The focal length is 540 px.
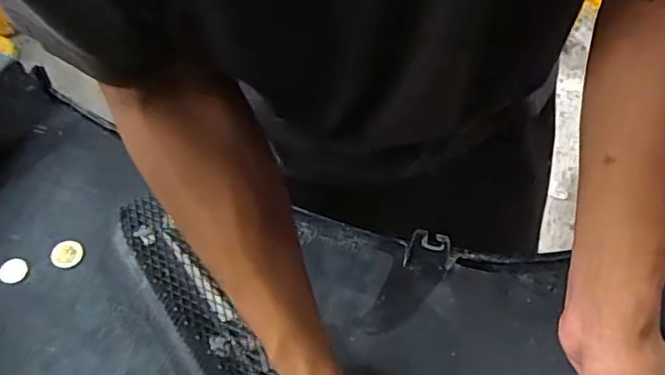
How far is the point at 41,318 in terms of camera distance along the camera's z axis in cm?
47.3

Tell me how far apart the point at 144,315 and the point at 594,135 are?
1.283 feet

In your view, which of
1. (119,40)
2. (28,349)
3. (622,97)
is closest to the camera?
(119,40)

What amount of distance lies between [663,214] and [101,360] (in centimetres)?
44.2

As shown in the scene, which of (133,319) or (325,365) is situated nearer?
(325,365)

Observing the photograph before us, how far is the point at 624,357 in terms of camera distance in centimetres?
33.1

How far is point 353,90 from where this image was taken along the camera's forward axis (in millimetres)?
343

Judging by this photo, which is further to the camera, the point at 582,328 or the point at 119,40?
the point at 582,328

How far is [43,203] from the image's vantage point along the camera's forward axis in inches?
20.72

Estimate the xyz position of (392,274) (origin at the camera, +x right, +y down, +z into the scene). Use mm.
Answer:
(58, 84, 521)

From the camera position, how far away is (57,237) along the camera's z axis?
50.9 centimetres

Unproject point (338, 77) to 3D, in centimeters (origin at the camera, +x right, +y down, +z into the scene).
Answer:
(0.4, -6.7, 32.9)

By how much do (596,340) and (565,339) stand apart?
0.027 metres

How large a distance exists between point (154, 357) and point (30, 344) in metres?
0.105

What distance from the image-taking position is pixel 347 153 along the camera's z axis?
451mm

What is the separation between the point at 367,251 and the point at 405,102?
0.693 feet

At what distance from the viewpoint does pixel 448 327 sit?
49.5 centimetres

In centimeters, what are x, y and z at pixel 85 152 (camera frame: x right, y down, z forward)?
(-25.6, -3.7, 55.9)

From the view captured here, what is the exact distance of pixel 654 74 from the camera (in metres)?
0.315

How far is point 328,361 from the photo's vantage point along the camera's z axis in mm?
355

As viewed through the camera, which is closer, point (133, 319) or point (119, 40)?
point (119, 40)

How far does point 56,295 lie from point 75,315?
0.083 ft

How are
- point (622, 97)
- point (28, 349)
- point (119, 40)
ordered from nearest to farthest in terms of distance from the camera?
point (119, 40), point (622, 97), point (28, 349)
